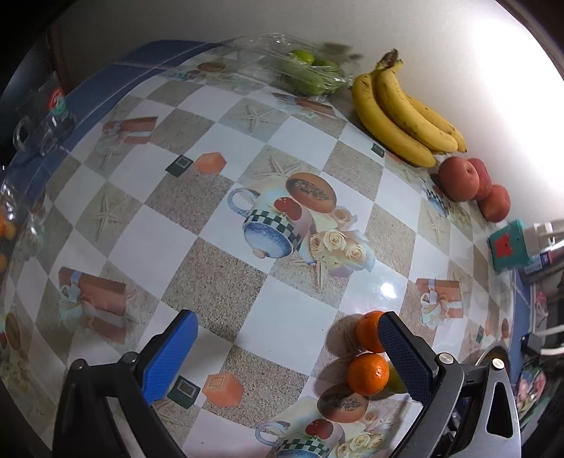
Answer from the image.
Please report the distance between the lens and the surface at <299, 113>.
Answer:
About 0.244 metres
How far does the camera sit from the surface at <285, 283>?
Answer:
About 0.176 metres
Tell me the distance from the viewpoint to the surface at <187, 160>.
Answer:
About 0.190 metres
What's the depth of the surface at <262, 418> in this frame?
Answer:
About 0.134 metres
